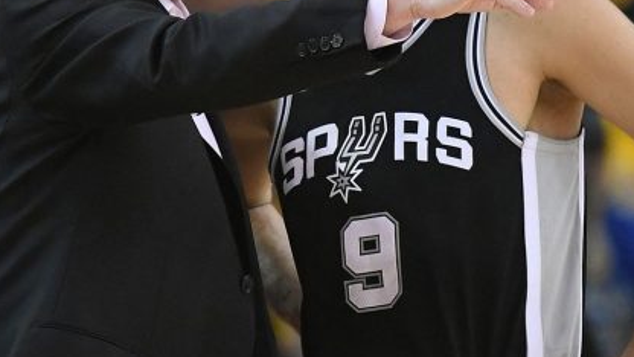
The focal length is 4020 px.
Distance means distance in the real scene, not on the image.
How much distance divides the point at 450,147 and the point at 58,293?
3.71ft

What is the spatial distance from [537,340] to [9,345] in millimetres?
1323

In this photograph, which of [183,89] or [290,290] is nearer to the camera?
[183,89]

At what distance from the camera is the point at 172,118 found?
775cm

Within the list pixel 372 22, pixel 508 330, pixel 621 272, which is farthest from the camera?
pixel 621 272

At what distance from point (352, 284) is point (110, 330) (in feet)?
3.44

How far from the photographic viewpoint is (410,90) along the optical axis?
8311mm

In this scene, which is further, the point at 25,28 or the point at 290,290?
the point at 290,290

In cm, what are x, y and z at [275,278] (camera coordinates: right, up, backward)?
(-10, -23, -921)

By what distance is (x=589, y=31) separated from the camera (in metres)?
8.07

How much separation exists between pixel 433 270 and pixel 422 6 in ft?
4.38

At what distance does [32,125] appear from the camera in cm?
753

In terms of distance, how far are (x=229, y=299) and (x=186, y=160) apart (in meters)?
0.28

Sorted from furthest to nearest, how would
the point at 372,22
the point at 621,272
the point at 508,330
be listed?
1. the point at 621,272
2. the point at 508,330
3. the point at 372,22

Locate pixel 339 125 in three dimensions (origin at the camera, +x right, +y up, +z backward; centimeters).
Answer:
(5, 11, -842)

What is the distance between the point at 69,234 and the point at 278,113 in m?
1.41

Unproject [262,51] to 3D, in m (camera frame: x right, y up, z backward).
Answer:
(-0.09, 0.22, -6.98)

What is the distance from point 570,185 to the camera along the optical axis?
8.34 metres

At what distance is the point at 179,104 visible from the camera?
23.1 ft

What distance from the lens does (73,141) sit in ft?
24.7

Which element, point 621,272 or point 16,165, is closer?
point 16,165

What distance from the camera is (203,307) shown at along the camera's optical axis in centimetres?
760

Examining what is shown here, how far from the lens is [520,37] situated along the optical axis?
816 centimetres
